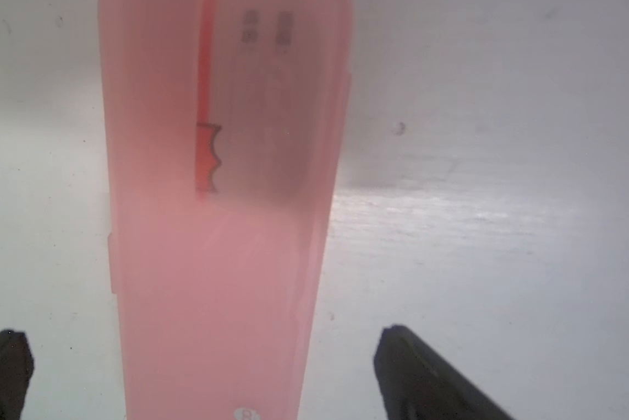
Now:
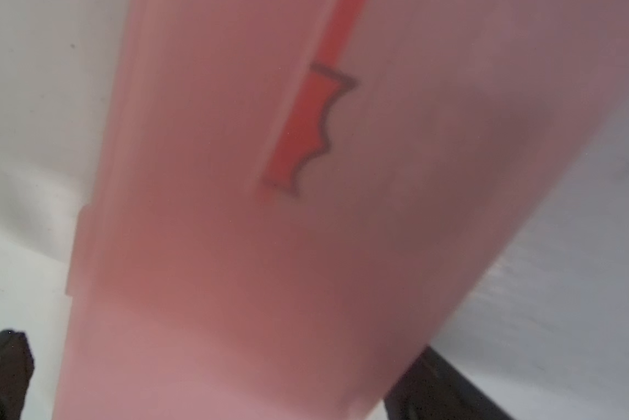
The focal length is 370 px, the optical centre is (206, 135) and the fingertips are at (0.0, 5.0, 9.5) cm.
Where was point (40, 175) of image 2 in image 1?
[82, 225]
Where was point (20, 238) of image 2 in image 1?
[80, 270]
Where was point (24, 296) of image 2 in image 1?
[89, 312]
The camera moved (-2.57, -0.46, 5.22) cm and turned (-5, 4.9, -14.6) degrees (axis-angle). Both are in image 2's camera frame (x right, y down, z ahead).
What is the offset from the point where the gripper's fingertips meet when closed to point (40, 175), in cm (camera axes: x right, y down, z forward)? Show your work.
Same point in image 1: (82, 225)
Lens distortion: small, but non-square pixels can throw off triangulation
Estimated depth ≈ 10.1 cm
Right of the camera = (x - centre x) × depth / focal length = (40 - 206) × 10.1 / 370 = -4.5 cm
Down from the camera = (y - centre y) × depth / focal length = (175 - 135) × 10.1 / 370 = 1.1 cm
Offset = (right, down, depth) - fingertips = (-4.5, 1.1, 10.1) - (0.0, 5.0, 9.5) = (-4.5, -3.9, 0.6) cm
If I closed now, would that point be between the fingertips? no
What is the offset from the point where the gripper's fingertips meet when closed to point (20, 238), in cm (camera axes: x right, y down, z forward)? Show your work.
Same point in image 1: (80, 270)
Lens distortion: small, but non-square pixels can throw off triangulation
Estimated depth ≈ 11.2 cm
Right of the camera ≈ -5.6 cm
Down from the camera ≈ 2.9 cm
Offset = (right, down, depth) - fingertips = (-5.6, 2.9, 11.2) - (0.0, 5.0, 9.5) = (-5.6, -2.1, 1.7) cm
If I closed now, would that point be between the fingertips? no
